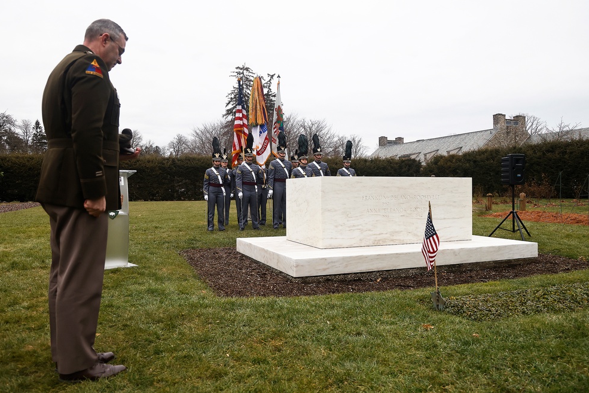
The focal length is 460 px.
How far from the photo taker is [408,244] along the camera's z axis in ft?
24.9

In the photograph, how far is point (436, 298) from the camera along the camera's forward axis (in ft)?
15.5

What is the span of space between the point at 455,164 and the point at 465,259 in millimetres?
22066

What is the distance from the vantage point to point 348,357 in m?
3.42

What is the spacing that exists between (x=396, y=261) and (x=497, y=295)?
1.59 m

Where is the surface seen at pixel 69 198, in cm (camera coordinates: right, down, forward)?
(-140, 2, 290)

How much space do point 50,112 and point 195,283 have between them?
138 inches

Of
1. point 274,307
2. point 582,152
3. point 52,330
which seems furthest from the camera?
point 582,152

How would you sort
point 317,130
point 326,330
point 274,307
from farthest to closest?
point 317,130, point 274,307, point 326,330

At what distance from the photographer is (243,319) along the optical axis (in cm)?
431

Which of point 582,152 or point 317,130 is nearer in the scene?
point 582,152

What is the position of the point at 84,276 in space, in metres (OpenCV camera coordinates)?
(-1.33, 0.50, 2.94)

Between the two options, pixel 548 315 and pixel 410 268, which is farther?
pixel 410 268

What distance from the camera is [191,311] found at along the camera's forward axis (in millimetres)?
4567

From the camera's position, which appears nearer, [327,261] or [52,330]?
[52,330]

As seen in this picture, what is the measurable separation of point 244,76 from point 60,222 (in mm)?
36107

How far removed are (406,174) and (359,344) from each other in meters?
25.9

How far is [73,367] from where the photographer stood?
9.62 ft

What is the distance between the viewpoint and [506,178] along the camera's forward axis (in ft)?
31.9

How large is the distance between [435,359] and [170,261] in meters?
5.25

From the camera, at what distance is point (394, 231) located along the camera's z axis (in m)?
7.52

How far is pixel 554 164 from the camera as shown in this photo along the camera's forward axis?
2371cm

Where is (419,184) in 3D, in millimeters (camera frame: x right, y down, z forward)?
(2086, -199, 7752)
